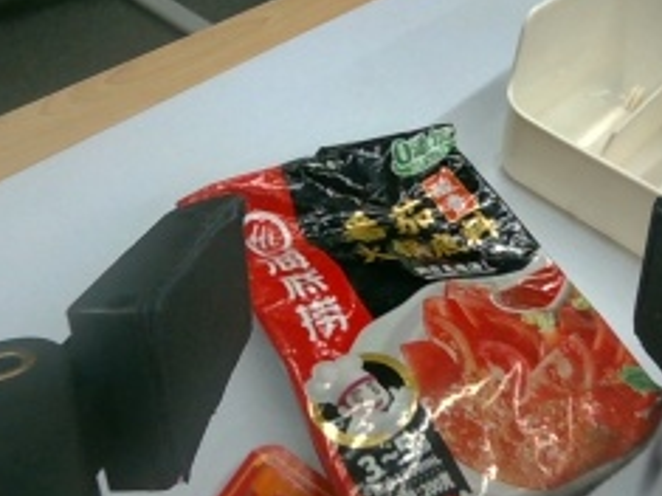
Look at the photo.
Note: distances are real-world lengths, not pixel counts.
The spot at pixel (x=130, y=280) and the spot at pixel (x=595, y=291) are 10.6 inches apart.
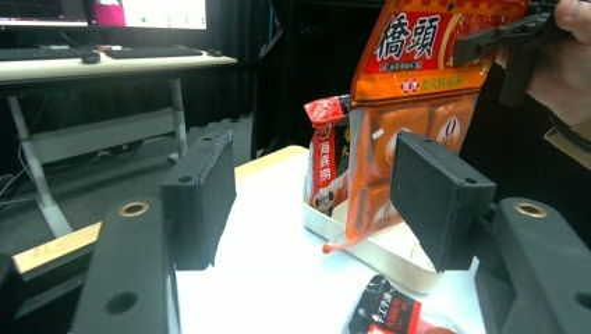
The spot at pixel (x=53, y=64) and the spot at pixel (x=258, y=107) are 34.9 inches apart.
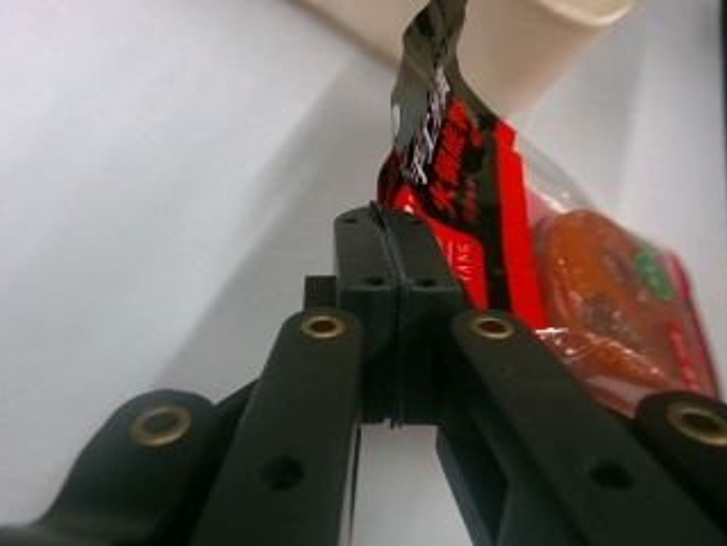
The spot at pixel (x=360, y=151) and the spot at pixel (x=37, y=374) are 4.5 inches apart.
